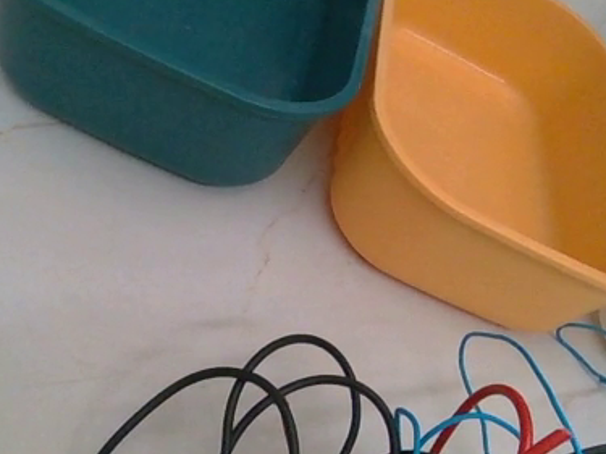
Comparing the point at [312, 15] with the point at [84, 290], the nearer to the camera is the point at [84, 290].
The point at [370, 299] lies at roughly 297 millimeters from the camera.
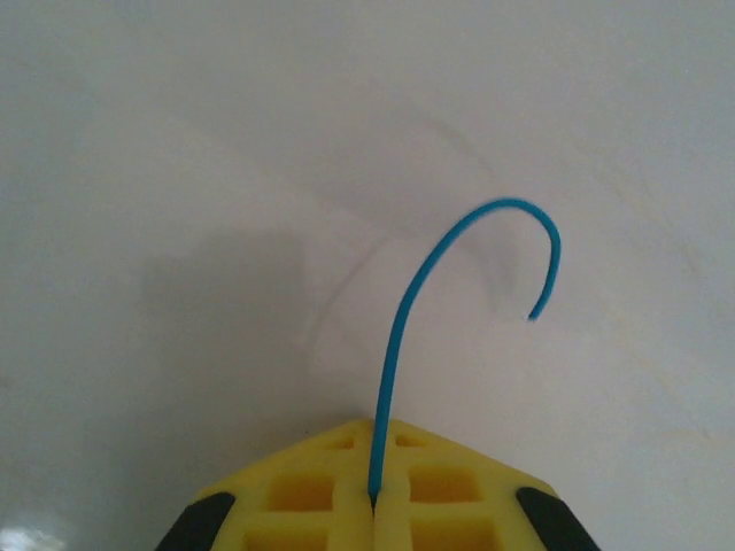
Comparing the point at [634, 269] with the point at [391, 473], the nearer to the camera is the point at [391, 473].
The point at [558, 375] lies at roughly 108 millimeters from the camera.
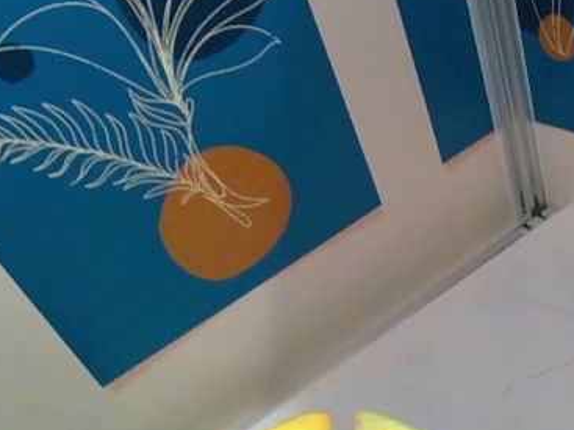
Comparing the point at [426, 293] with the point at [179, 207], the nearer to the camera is the point at [179, 207].
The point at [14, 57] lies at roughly 575 millimeters from the camera.
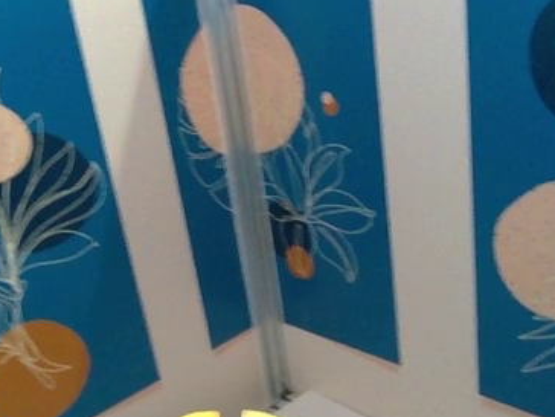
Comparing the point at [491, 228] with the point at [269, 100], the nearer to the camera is the point at [491, 228].
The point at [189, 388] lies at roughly 1003 millimeters from the camera.
